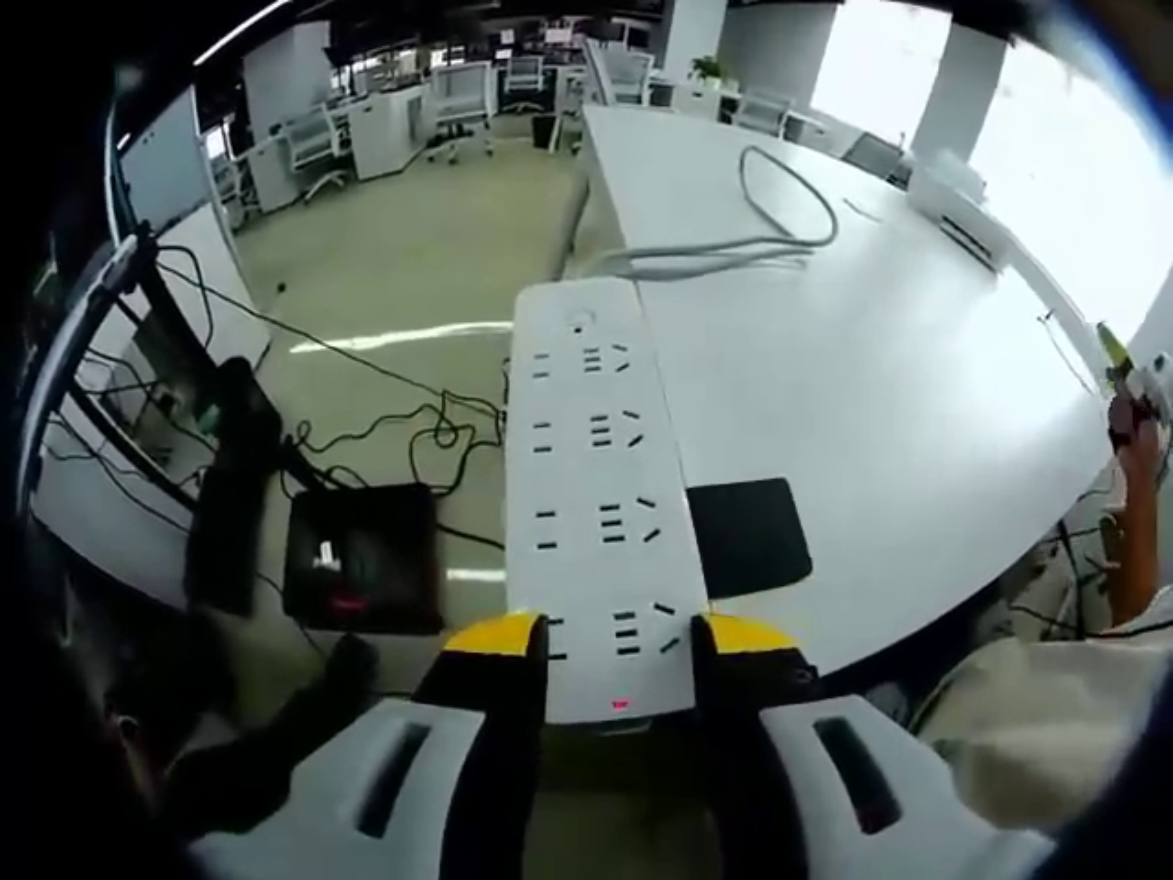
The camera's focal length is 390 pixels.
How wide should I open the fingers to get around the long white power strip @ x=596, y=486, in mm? 72 mm
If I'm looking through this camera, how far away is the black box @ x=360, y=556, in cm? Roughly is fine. 75 cm
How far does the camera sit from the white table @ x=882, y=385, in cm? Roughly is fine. 23 cm
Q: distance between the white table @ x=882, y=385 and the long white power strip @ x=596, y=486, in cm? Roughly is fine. 22 cm
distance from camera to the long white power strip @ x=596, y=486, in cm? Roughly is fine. 15 cm
